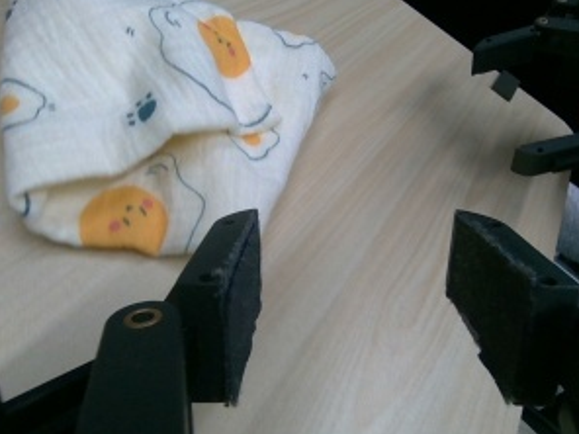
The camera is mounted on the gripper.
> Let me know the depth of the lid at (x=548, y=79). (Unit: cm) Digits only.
Not found.
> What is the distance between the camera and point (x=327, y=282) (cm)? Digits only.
20.2
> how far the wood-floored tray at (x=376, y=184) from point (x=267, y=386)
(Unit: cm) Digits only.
Can't see any wood-floored tray.
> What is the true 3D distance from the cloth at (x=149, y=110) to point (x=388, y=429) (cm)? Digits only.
16.7
